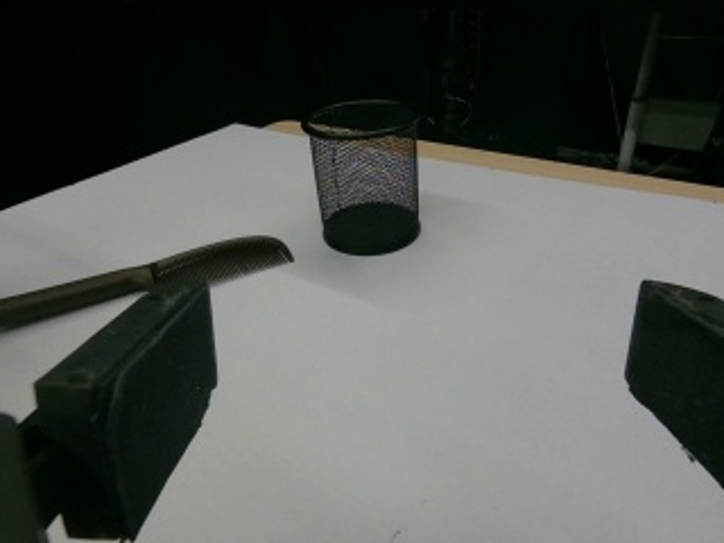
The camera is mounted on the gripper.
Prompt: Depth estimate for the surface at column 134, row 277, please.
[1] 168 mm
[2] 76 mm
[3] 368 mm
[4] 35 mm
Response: [3] 368 mm

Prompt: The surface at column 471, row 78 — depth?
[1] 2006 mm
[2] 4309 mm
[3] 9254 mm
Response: [1] 2006 mm

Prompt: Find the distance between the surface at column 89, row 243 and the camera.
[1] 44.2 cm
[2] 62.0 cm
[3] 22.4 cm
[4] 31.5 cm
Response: [1] 44.2 cm

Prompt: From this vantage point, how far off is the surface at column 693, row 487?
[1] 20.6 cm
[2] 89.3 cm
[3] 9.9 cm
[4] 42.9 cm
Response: [1] 20.6 cm

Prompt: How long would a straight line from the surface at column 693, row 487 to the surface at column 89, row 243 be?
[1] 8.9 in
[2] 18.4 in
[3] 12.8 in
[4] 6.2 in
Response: [2] 18.4 in

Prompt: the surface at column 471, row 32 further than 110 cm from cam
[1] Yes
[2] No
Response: [1] Yes

